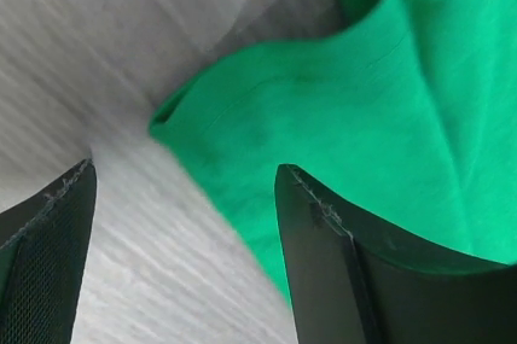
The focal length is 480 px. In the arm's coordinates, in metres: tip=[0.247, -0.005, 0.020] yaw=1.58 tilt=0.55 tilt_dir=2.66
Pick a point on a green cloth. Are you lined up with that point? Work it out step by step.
Green cloth: at (435, 114)
Going straight down, the gripper lands at: (182, 165)
Offset right in the image ≈ 0.086 m
Offset up in the image ≈ 0.013 m
Image right, in the arm's axes = (cos(yaw), sin(yaw)) = (cos(1.58), sin(1.58)) = (-0.009, 1.000)
Image up, in the arm's axes = (-sin(yaw), cos(yaw)) = (-1.000, -0.009)
Move = offset right · image right + offset up · image up = 0.086 · (-0.009, 1.000) + 0.013 · (-1.000, -0.009) = (-0.014, 0.086) m
Target = tip + move = (0.247, -0.005) + (-0.014, 0.086) = (0.233, 0.081) m
Length of the move = √((-0.014)² + 0.086²) = 0.087 m
Lined up (within 0.02 m)? 0.087 ≥ 0.02, so no
